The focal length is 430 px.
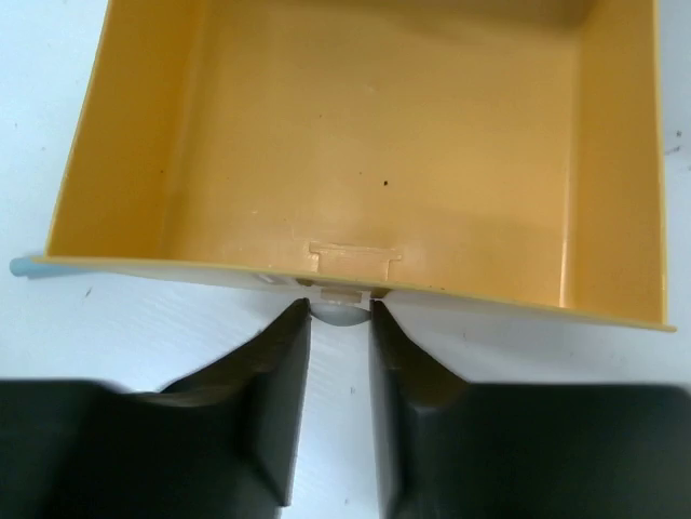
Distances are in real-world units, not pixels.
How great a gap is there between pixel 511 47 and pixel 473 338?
0.154 m

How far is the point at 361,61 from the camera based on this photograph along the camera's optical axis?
7.53 inches

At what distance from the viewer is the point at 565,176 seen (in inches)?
7.11

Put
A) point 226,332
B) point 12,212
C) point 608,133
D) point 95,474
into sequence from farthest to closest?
point 12,212 → point 226,332 → point 608,133 → point 95,474

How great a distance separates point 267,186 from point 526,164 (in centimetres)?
11.2

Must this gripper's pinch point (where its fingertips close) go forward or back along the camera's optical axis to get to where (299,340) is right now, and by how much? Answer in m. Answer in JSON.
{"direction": "back", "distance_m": 0.031}

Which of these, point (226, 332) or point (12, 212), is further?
point (12, 212)

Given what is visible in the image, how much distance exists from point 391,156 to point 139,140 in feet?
0.334

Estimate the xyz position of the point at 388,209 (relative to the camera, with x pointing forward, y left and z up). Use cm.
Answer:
(18.2, -1.4, 2.0)

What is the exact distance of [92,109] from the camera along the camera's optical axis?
0.141 metres

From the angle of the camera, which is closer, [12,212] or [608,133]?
[608,133]

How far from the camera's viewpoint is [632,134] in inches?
6.19

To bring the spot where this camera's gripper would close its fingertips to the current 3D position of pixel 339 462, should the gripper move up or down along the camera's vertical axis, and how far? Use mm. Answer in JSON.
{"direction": "down", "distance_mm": 100}

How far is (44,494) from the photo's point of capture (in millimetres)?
29

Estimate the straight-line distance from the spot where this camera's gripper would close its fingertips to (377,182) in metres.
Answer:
0.063

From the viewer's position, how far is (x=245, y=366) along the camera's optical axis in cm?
8.7

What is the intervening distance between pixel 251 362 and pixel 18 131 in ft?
1.070

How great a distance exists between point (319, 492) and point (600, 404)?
0.810ft

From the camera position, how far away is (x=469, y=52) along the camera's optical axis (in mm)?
189

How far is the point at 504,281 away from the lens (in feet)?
0.567

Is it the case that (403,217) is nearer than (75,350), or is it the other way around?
(403,217)

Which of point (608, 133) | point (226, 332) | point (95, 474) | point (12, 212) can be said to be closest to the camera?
point (95, 474)

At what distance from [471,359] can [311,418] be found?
0.100 meters

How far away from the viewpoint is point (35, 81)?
30.7cm

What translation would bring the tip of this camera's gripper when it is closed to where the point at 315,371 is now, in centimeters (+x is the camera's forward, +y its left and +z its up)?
(10.4, 1.8, -5.0)

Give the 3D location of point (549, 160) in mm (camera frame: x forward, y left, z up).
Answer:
(181, -83, 41)

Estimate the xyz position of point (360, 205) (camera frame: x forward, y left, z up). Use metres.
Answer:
(0.183, -0.002, 0.022)
